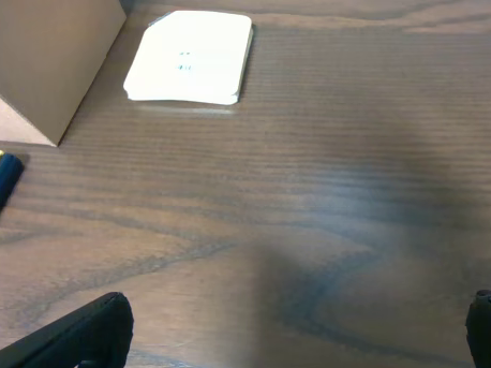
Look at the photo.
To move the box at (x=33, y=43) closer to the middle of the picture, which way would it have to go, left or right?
right
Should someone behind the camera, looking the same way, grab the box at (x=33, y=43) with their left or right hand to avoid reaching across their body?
left
